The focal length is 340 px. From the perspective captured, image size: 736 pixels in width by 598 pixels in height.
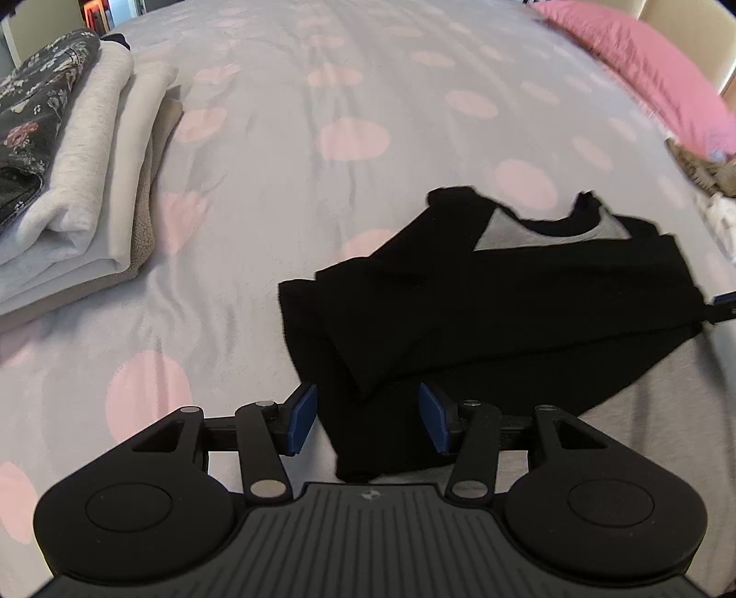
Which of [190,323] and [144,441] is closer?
[144,441]

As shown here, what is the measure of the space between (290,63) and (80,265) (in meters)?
0.385

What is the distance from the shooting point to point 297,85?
0.345 meters

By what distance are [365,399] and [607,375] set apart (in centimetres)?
17.7

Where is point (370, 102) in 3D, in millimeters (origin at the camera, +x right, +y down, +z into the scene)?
(-1, -225, 333)

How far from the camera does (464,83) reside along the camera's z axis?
38.8 centimetres

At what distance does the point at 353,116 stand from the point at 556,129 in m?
0.275

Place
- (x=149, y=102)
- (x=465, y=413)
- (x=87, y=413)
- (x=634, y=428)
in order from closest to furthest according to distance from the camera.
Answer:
(x=465, y=413) → (x=87, y=413) → (x=634, y=428) → (x=149, y=102)

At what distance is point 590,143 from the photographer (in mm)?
366

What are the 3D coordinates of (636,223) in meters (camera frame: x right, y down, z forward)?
(0.288, -0.088, 0.279)

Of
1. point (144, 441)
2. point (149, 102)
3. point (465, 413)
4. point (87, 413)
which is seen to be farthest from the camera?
point (149, 102)

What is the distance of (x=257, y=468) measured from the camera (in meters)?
0.065

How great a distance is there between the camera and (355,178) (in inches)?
10.69

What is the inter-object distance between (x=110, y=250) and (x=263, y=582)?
0.677ft

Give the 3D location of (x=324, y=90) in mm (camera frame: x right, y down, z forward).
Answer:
(-54, -250, 340)

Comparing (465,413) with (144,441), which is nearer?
(144,441)

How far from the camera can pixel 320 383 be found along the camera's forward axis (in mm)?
182

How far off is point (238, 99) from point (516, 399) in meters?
0.409

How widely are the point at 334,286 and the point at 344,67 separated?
13.80 inches

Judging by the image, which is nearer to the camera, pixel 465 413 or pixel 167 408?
pixel 465 413

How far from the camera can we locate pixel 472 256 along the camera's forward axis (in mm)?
226

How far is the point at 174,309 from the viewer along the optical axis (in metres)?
0.202

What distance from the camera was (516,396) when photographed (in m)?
0.187
